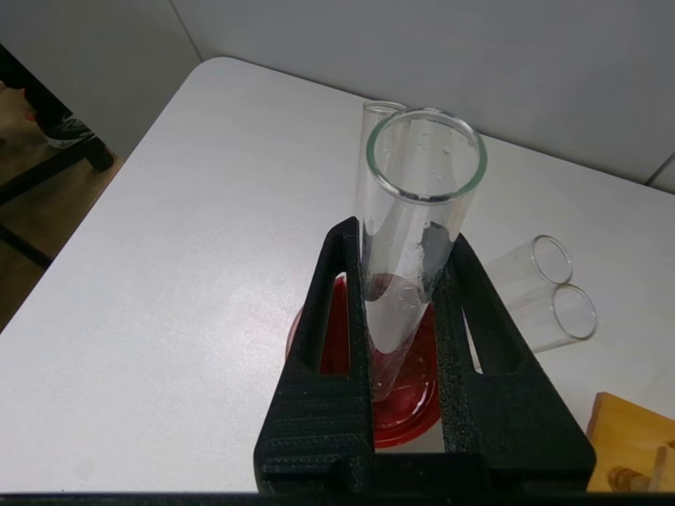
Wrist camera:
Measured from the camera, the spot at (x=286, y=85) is 40.5 cm away.
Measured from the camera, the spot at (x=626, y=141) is 30.1 cm away.
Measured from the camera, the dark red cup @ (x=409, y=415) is 24.7 cm away.
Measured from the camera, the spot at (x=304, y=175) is 36.6 cm away.
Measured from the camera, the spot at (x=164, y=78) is 53.0 cm away.
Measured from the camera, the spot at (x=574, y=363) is 28.5 cm away.
